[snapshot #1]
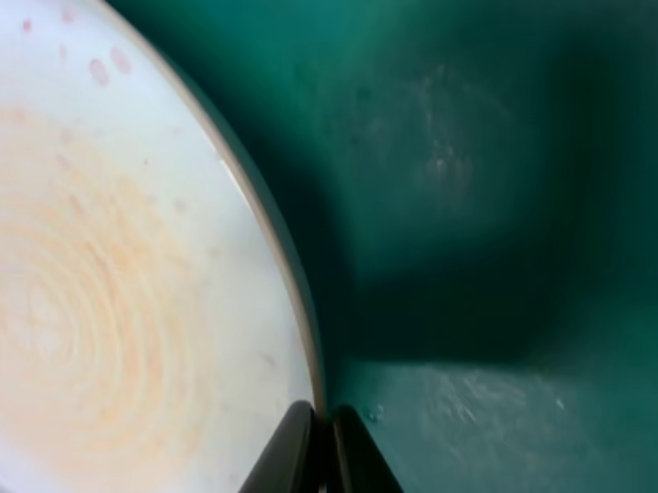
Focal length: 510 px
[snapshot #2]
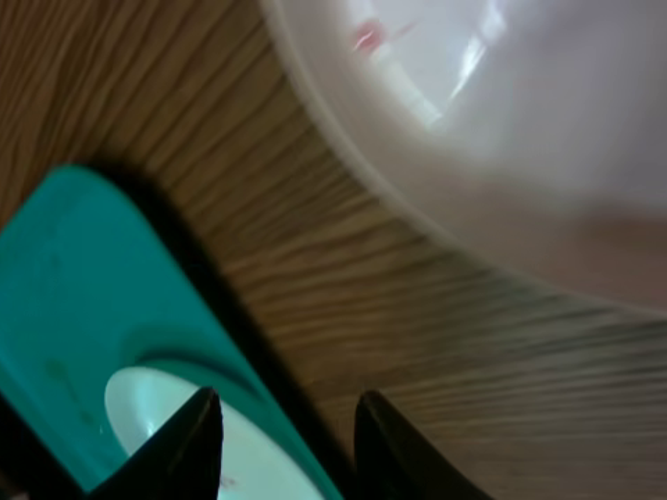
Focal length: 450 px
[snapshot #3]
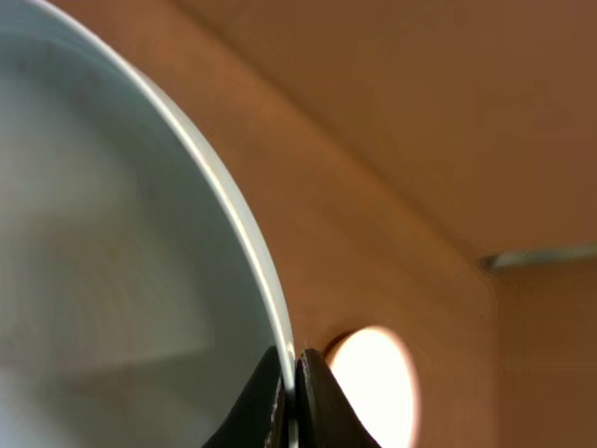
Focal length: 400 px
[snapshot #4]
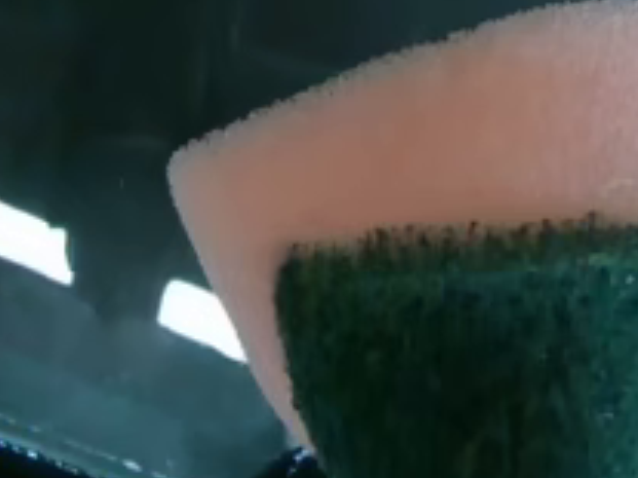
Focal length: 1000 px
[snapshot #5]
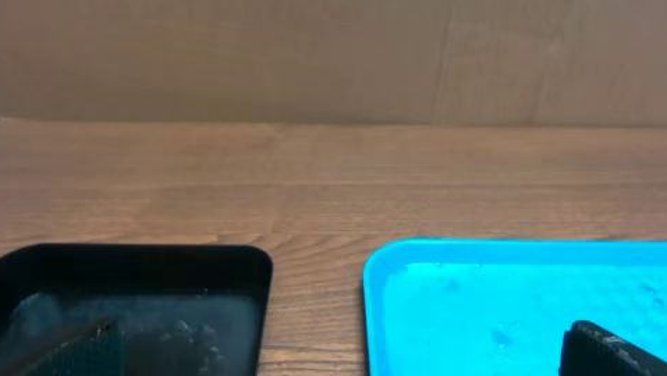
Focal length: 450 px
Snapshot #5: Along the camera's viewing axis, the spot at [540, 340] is 0.298 m out.
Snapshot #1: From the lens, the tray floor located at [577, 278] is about 0.092 m away.
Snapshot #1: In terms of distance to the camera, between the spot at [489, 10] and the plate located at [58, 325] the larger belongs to the plate located at [58, 325].
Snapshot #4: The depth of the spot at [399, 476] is 0.068 m.
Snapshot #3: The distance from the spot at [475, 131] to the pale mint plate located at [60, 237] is 0.525 m.
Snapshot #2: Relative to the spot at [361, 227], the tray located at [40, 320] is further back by 0.174 m.
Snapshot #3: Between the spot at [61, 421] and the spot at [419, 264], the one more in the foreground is the spot at [61, 421].
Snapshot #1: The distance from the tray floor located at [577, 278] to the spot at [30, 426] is 0.148 m.
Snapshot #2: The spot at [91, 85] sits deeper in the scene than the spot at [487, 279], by 0.035 m.
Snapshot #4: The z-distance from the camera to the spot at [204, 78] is 0.195 m.
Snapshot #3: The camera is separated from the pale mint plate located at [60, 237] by 0.120 m.
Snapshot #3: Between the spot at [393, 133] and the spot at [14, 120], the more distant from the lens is the spot at [393, 133].
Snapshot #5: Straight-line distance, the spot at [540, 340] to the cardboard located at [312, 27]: 0.425 m.
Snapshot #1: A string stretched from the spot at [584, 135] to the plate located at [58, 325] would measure 0.127 m.
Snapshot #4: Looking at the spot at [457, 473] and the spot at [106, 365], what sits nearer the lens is the spot at [457, 473].
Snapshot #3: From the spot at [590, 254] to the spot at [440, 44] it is 0.538 m.
